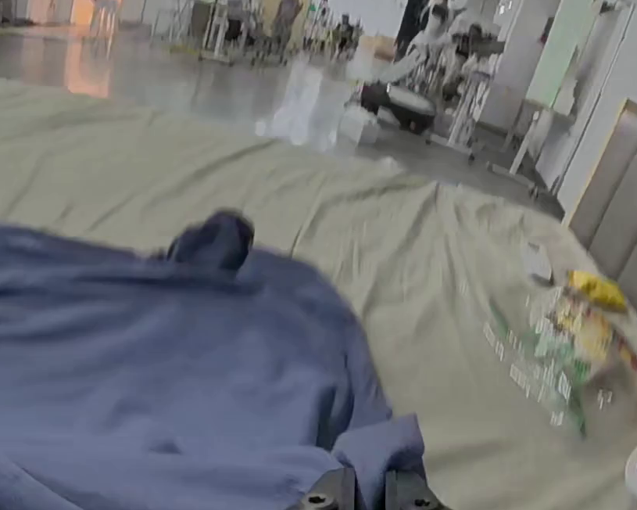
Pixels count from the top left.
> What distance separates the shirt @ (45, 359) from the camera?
approximately 13.0 in
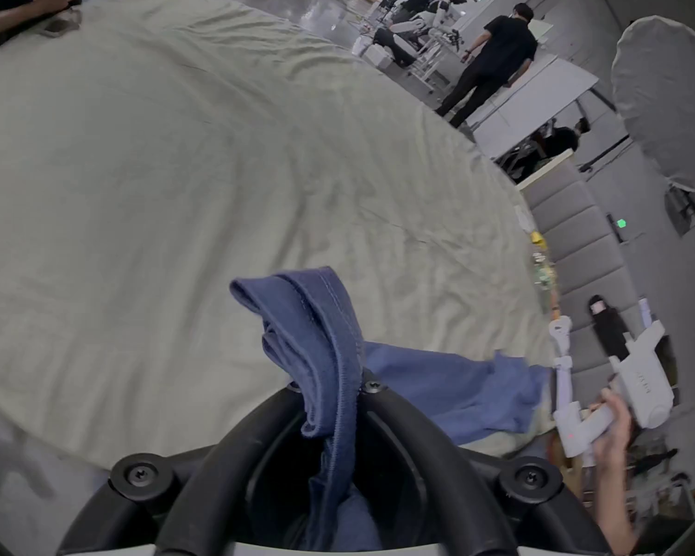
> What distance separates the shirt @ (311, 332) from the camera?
approximately 3.7 in
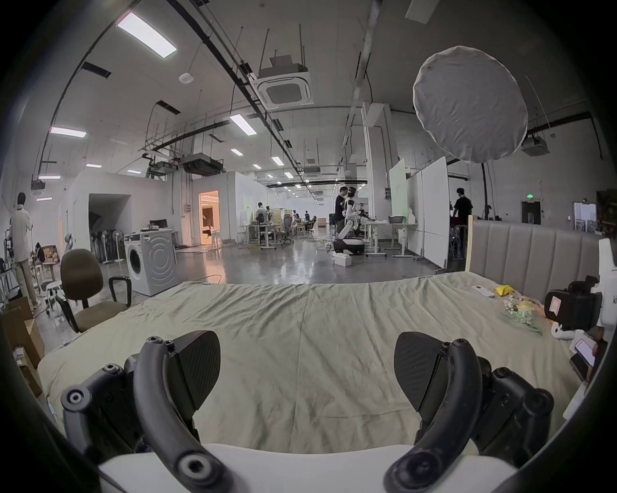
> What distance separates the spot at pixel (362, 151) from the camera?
approximately 256.1 in
